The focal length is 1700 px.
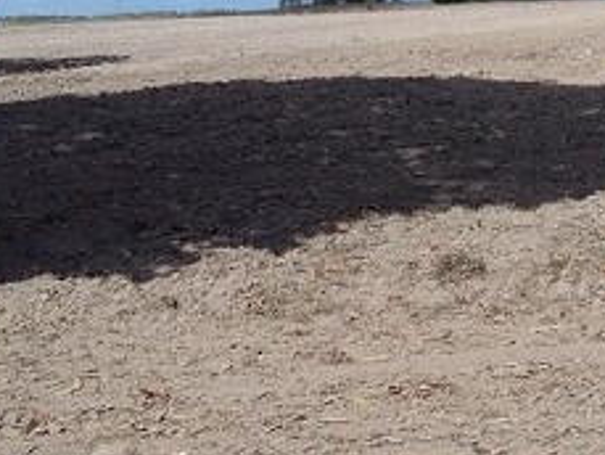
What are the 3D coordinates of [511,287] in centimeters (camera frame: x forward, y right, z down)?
(860, 106, 30)

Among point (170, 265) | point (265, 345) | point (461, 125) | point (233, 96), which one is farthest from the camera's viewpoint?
point (233, 96)

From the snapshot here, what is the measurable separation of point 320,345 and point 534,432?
5.30 feet

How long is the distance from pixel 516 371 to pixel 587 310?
1.07 metres

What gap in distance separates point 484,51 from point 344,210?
676 inches

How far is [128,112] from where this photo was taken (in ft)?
52.3

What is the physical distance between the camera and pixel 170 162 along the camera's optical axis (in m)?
12.5

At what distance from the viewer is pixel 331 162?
40.5ft

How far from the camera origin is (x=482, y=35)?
117ft

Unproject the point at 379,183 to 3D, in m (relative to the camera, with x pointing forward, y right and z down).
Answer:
(11.45, 0.52, -0.29)

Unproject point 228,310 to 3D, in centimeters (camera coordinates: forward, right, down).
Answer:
(843, -36, 41)

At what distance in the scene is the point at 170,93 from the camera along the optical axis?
18002mm

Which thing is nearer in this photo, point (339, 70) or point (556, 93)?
point (556, 93)

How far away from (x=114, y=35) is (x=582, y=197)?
128ft

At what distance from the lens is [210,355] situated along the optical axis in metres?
7.69

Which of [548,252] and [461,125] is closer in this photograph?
[548,252]

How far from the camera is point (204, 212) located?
10581 millimetres

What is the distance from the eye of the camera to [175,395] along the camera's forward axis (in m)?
7.10

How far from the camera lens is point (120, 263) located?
30.7 feet

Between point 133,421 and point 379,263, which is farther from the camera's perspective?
point 379,263

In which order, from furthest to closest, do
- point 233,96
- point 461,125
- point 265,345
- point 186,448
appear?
1. point 233,96
2. point 461,125
3. point 265,345
4. point 186,448

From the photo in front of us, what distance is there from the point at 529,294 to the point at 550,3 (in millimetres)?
67517

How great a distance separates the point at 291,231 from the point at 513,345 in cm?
264
